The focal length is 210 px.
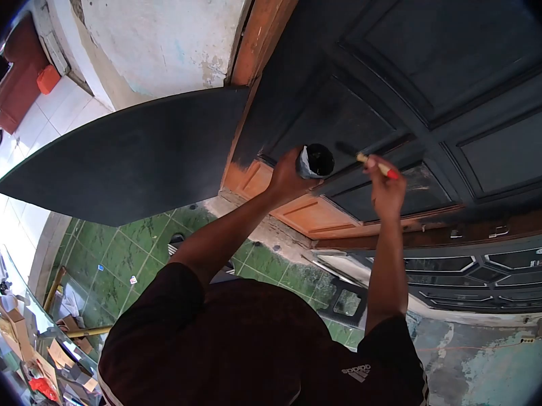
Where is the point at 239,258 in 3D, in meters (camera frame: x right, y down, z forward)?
(-0.217, 0.386, 1.400)

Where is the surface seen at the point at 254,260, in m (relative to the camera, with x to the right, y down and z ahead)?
(-0.121, 0.410, 1.456)

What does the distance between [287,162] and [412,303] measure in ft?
8.026

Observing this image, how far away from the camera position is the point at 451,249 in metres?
0.654

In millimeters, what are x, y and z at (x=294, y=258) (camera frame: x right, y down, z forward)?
(176, 416, 1530)

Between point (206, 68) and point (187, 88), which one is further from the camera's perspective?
point (187, 88)

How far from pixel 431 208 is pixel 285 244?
3.544 feet

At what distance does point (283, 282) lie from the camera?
1.484 metres

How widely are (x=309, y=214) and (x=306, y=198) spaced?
0.197 m

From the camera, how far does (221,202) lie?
1.431m

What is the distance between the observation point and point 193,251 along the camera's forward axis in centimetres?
36.3

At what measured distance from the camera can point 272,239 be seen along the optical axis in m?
1.499

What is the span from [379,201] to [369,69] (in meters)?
0.271

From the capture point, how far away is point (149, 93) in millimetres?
596

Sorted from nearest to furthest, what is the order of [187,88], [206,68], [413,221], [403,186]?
[403,186] < [206,68] < [187,88] < [413,221]

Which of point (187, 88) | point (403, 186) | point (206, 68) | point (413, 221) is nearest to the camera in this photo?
point (403, 186)

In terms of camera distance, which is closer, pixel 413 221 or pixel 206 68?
pixel 206 68

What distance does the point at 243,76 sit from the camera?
0.401 meters

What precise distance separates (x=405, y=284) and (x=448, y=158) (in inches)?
12.93

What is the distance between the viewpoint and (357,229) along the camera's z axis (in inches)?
39.49

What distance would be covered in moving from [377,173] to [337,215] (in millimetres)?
660

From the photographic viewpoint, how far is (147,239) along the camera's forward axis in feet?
4.103
